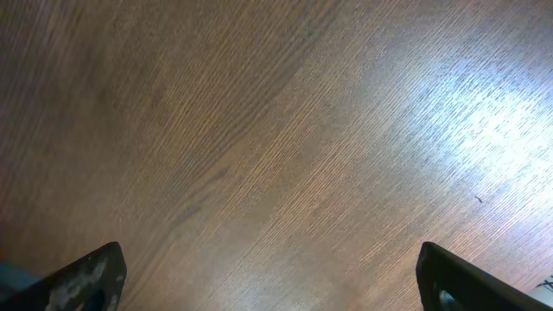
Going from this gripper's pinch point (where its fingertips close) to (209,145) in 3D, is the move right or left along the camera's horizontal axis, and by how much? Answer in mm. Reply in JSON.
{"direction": "left", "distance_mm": 62}

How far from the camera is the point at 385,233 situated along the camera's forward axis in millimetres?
304

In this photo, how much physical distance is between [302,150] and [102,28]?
0.204m

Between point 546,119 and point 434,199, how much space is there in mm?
121

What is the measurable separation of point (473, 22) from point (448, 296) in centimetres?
24.4

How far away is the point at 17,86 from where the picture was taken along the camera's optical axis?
0.251 meters

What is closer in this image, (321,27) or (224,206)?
(321,27)

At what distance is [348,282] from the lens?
0.329 metres

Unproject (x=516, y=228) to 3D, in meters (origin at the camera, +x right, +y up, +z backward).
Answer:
(0.263, -0.080, -0.301)

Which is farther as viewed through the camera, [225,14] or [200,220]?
[200,220]

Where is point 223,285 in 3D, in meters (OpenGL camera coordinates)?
(-0.060, -0.155, -0.331)

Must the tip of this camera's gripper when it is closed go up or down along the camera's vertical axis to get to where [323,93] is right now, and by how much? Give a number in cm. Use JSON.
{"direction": "up", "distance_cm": 8.9}

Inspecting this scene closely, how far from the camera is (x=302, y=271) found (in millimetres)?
323

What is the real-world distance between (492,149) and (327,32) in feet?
0.644

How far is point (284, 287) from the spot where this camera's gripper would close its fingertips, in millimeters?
267

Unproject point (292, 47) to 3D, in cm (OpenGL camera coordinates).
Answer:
(1.6, 9.1, -23.8)

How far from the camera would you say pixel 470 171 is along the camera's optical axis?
0.277 metres

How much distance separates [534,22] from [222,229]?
339 millimetres

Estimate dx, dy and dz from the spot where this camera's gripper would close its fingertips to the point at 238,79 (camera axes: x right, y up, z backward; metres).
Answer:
(-0.031, 0.101, -0.153)

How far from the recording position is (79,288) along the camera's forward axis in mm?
69

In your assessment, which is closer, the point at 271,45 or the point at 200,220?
the point at 271,45

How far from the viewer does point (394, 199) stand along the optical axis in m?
0.289

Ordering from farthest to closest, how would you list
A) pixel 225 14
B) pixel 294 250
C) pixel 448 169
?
1. pixel 294 250
2. pixel 448 169
3. pixel 225 14

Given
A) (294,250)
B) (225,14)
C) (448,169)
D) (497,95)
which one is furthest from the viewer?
(294,250)

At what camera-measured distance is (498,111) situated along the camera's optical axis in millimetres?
256

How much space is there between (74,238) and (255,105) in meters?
0.252

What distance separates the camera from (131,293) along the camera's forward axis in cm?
33.7
